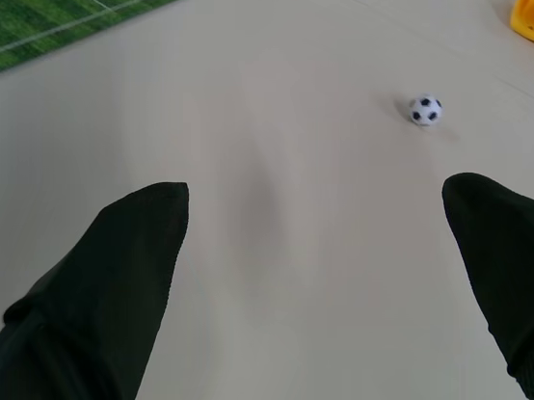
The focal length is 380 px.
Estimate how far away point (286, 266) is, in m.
0.179
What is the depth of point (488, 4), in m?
0.532
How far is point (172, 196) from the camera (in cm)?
9.0
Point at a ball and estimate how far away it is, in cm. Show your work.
Position in the image: (424, 110)
Opposite edges: (407, 110), (441, 110)
Size in the image = 441 - 407 = 34 px
Real size ≈ 2.4 cm
Depth = focal length · real size / size in the image = 380 · 2.4 / 34 = 26.8 cm
